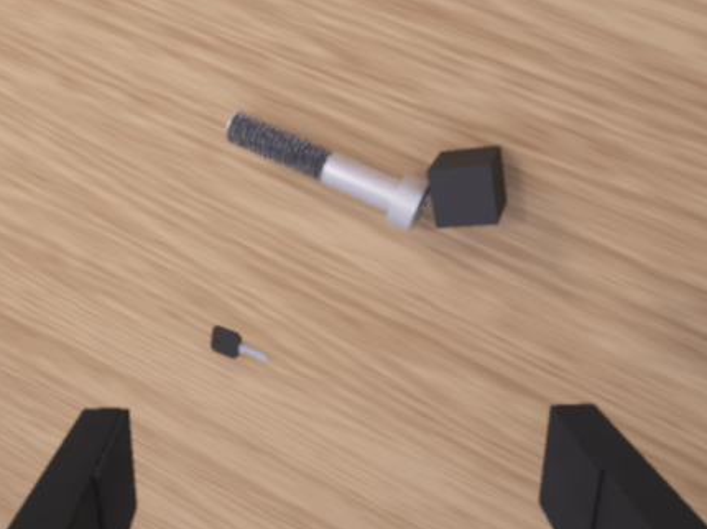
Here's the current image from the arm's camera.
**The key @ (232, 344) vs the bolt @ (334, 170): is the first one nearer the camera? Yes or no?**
no

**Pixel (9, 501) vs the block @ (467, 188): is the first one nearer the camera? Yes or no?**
no

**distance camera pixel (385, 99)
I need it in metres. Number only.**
0.395

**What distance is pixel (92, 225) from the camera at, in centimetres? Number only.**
50.6

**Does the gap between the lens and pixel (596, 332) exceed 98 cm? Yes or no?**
no

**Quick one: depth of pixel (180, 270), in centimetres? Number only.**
49.7

